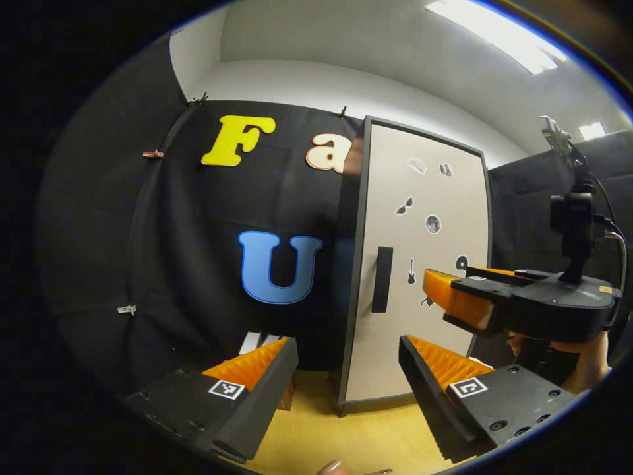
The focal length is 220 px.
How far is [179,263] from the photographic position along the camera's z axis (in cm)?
70.5

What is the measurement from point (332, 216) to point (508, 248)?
111.0cm

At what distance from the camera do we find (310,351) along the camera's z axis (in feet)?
2.670

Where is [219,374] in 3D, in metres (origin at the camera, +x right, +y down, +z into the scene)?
(-0.057, 0.084, 0.084)

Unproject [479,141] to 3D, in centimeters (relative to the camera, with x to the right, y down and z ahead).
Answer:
(142.2, -101.4, 128.0)

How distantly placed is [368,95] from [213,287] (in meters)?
1.448

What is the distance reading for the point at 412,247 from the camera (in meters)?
0.411

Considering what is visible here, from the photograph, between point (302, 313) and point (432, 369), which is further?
point (302, 313)

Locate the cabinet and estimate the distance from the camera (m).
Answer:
(417, 264), 0.407 m

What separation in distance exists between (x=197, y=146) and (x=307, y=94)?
652mm

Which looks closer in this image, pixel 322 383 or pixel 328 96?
pixel 322 383

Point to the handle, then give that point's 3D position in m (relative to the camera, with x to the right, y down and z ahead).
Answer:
(382,279), at (0.121, 0.089, 0.372)

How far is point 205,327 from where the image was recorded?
71.2cm

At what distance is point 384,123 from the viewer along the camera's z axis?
1.481 feet

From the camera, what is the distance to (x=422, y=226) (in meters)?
0.416

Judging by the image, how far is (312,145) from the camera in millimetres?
884

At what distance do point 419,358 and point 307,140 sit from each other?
98.9 centimetres

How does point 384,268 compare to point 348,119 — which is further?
point 348,119

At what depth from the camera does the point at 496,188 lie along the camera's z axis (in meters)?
1.004
